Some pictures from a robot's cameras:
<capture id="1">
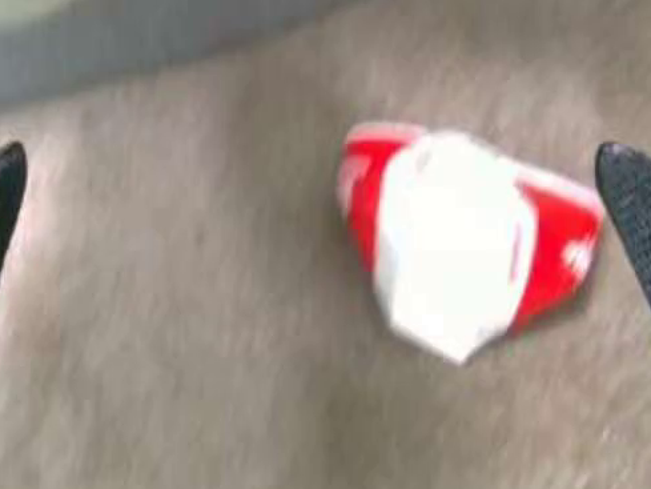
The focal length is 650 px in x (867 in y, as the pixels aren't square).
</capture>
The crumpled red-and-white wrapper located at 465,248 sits 350 mm from the camera.
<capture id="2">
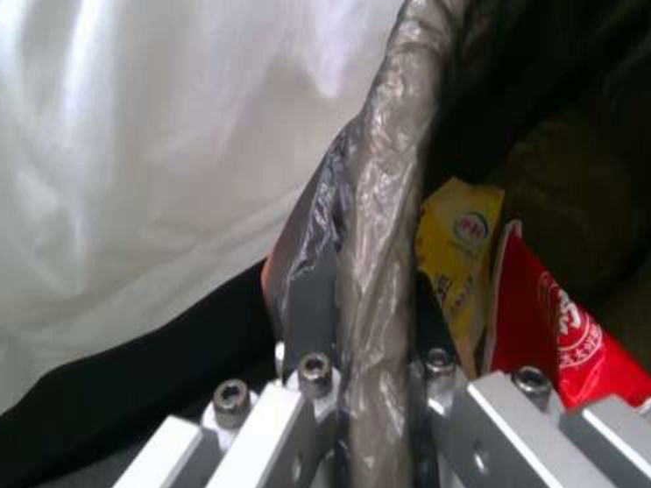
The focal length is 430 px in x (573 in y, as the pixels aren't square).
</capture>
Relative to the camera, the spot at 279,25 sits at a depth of 189 mm.
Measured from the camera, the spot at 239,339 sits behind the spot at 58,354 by 118 mm.
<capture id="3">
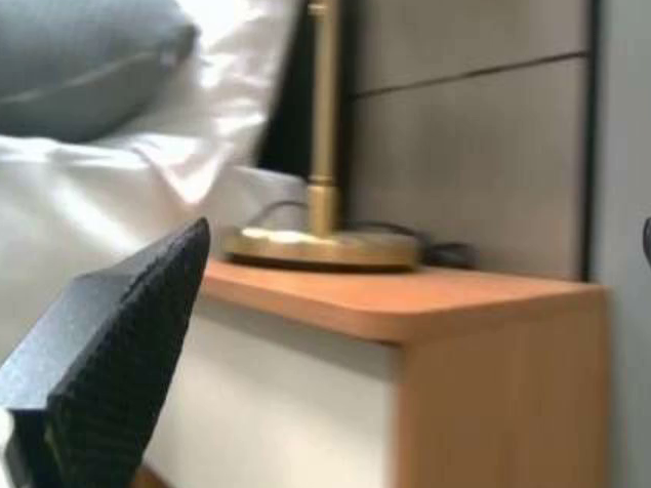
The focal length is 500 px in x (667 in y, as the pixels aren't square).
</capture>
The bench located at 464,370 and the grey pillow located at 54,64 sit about 473 mm from each other.
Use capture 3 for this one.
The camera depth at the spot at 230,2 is 669 mm.
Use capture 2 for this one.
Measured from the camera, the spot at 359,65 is 211 mm away.
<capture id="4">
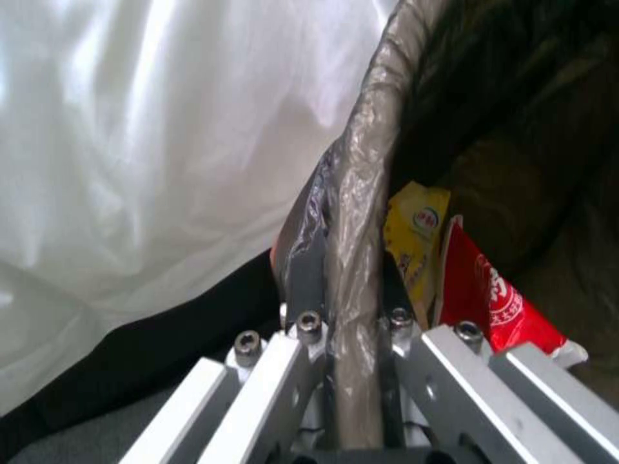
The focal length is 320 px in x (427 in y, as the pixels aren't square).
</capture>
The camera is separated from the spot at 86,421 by 319 mm.
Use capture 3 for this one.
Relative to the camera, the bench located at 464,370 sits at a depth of 322 mm.
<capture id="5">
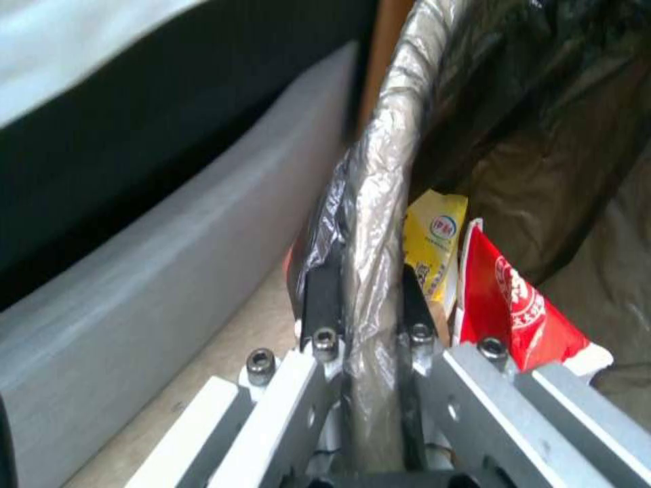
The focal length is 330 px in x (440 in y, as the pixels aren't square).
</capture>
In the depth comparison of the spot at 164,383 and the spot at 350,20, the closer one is the spot at 164,383.
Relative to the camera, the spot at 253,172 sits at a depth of 333 mm.
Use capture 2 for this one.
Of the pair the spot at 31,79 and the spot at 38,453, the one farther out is the spot at 38,453.
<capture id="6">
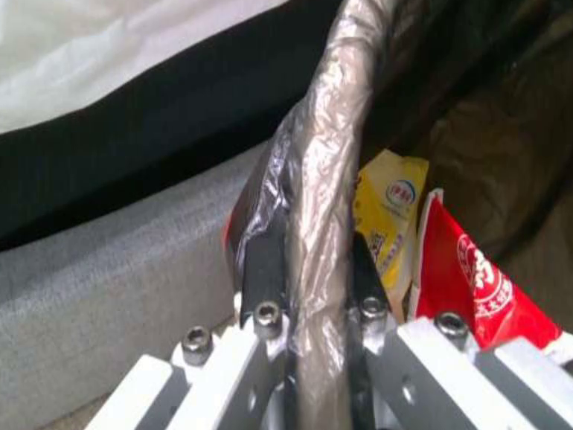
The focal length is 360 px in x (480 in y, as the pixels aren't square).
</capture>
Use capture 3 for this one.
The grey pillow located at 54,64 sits 538 mm from the camera.
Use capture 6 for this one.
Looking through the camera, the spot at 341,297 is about 100 mm away.
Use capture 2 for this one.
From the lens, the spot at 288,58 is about 197 mm away.
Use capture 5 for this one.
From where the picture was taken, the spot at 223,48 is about 271 mm away.
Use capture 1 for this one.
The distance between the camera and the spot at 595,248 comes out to 372 mm.
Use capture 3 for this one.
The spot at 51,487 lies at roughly 79 mm from the camera.
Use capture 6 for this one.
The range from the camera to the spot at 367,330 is 105 mm.
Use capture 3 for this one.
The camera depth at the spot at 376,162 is 609 mm.
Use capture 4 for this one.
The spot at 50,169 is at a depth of 150 mm.
